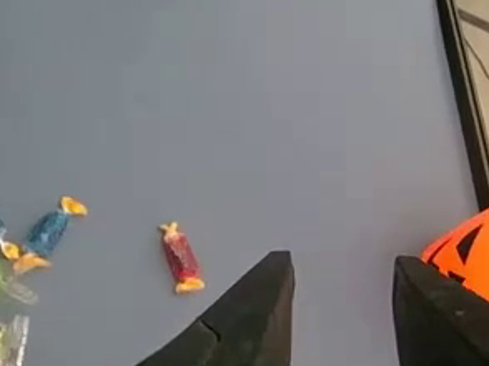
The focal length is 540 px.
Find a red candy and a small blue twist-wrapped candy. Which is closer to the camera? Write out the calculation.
Red candy: pixel (183, 263), depth ≈ 37.6 cm
Small blue twist-wrapped candy: pixel (47, 233), depth ≈ 33.4 cm
Depths: 33.4 < 37.6
Closer: small blue twist-wrapped candy
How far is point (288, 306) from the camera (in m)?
0.087
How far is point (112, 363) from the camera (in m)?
0.335
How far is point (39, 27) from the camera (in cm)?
39.0
